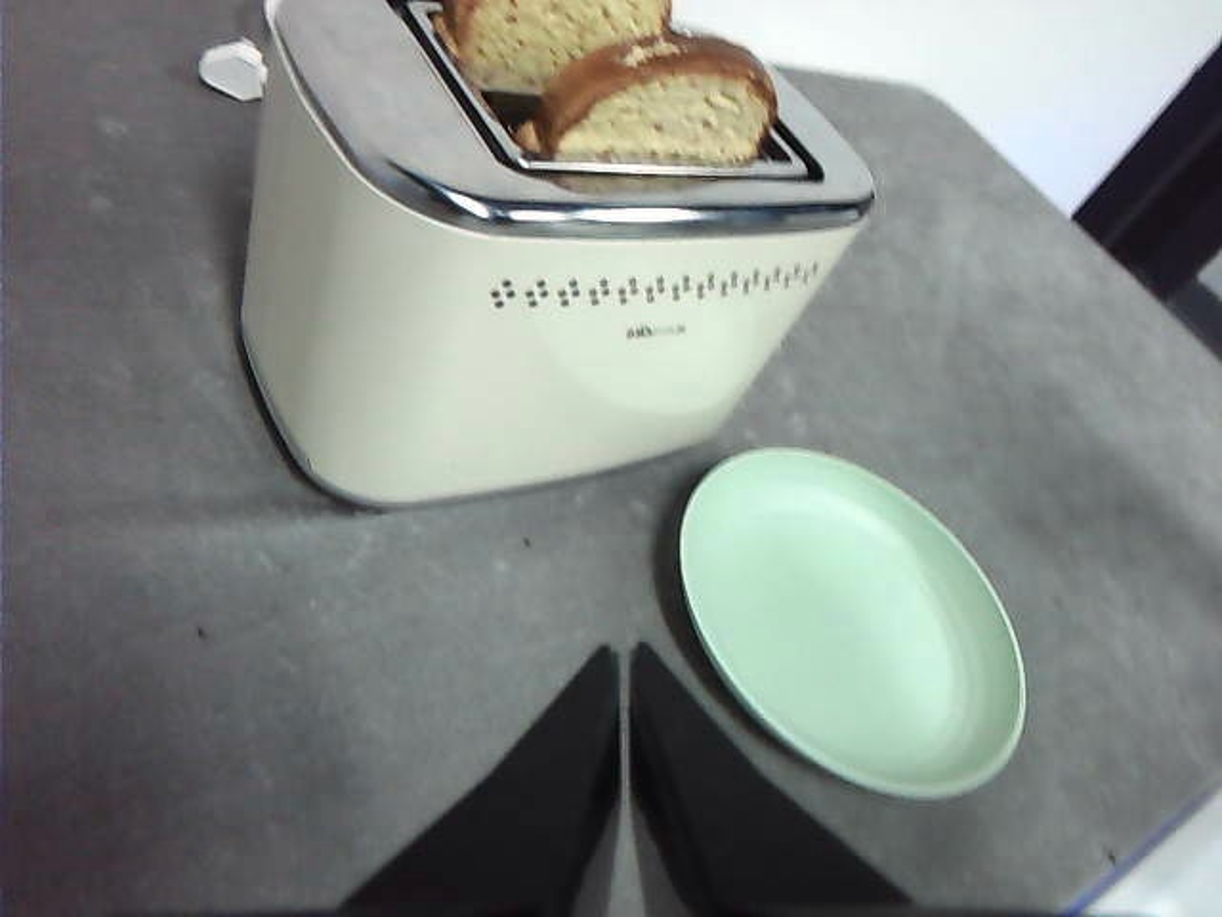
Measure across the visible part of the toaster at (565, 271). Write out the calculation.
Real size ≈ 25.4 cm
Opposite edges: (250, 237), (810, 298)
Size in pixels = √((810 − 250)² + (298 − 237)²) = 563 px
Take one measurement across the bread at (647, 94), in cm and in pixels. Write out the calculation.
Real size ≈ 4.2 cm
Opposite edges: (646, 162), (649, 39)
Size in pixels = √((649 − 646)² + (162 − 39)²) = 123 px
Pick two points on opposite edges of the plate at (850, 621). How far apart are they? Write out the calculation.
Real size ≈ 20.1 cm
Opposite edges: (705, 478), (998, 771)
Size in pixels = √((998 − 705)² + (771 − 478)²) = 414 px
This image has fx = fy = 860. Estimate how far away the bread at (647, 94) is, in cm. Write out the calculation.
Distance from the camera = focal length × real size ÷ size in pixels = 860 × 4.2 ÷ 123 = 29.4 cm
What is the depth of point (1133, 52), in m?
1.337
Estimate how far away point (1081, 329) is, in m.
0.850
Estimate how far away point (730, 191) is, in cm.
34.3
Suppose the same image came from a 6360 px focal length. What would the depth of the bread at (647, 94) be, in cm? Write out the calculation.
Distance from the camera = focal length × real size ÷ size in pixels = 6360 × 4.2 ÷ 123 = 217.2 cm
